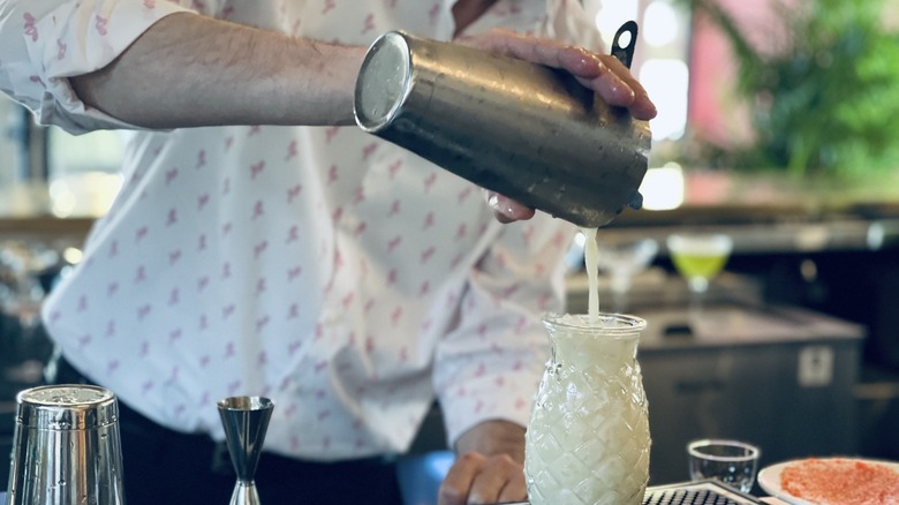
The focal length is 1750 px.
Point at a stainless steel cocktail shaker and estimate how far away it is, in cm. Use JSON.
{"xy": [507, 126], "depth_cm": 99.1}
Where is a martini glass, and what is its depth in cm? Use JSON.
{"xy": [699, 259], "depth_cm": 248.5}
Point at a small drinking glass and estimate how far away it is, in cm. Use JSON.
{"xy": [724, 462], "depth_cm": 123.5}
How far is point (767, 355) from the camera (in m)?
2.37
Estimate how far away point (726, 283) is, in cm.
264.7
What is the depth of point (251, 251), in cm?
138.3
